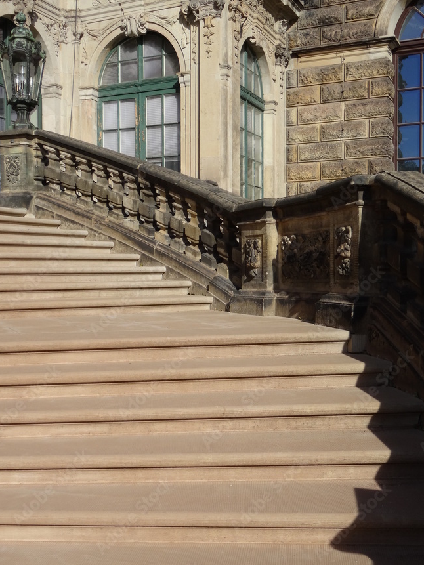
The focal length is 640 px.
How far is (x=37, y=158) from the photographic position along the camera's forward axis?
876 cm

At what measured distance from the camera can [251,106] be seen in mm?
12472

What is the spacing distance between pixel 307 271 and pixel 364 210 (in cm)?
106

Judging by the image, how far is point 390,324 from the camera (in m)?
4.34

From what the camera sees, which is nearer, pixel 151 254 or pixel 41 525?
pixel 41 525

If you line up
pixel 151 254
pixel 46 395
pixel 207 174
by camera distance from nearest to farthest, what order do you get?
1. pixel 46 395
2. pixel 151 254
3. pixel 207 174

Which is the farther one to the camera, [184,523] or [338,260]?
[338,260]

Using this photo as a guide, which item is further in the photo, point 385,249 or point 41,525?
point 385,249

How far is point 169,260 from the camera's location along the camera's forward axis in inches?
279

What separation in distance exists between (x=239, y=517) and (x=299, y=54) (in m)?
11.6

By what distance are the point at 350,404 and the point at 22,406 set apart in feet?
6.86

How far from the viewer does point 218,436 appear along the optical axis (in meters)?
3.82

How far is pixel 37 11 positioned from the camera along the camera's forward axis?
12100 mm

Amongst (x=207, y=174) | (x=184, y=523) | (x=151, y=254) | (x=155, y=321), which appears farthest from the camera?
(x=207, y=174)

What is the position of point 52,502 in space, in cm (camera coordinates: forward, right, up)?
(331, -84, -115)

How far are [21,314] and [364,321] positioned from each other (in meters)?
3.10

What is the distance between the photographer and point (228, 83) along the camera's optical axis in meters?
11.3

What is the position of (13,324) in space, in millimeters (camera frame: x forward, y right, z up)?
(5478, -1705, -361)

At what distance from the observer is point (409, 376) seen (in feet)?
13.1

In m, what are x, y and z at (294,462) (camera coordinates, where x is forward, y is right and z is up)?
(3.47, 0.45, -0.99)

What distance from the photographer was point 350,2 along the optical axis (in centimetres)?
1240

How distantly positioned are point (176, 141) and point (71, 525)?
383 inches

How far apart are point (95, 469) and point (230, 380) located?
1.10m
